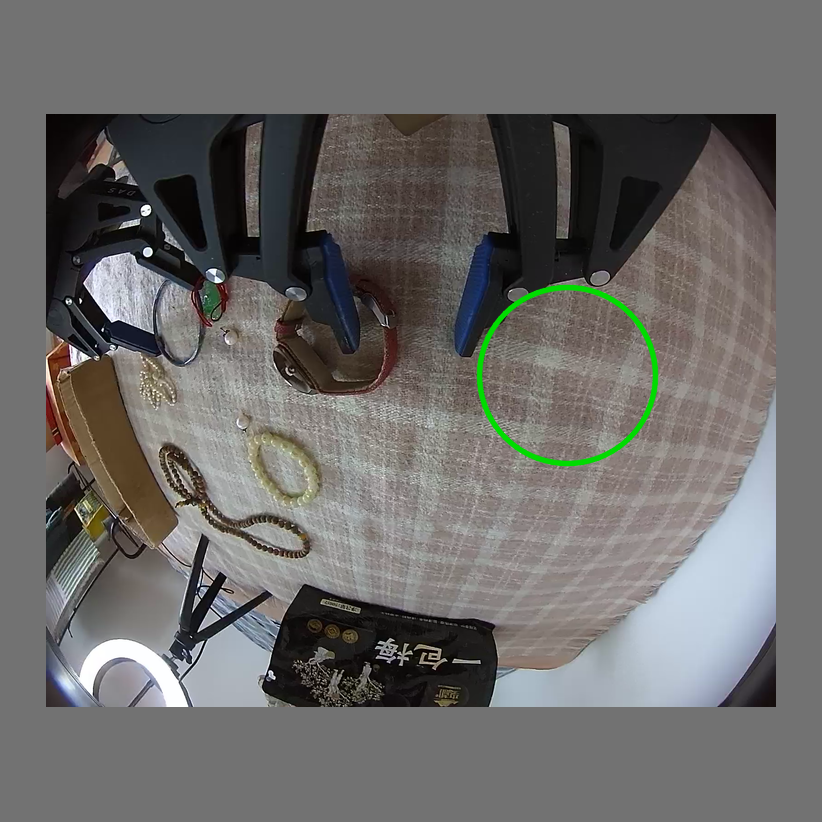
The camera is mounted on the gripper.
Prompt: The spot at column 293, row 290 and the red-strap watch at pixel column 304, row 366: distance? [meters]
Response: Approx. 0.055 meters.

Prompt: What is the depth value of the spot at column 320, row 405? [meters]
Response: Approx. 0.150 meters.

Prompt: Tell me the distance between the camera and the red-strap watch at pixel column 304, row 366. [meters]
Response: Approx. 0.123 meters.

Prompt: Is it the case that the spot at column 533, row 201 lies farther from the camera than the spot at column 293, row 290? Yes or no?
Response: No.

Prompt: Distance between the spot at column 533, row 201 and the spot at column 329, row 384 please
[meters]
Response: Approx. 0.112 meters.

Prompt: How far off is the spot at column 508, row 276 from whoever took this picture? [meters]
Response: Approx. 0.071 meters.

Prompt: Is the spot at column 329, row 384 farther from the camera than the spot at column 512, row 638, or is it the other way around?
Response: The spot at column 512, row 638.

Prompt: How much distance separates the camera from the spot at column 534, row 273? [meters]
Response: Approx. 0.065 meters.

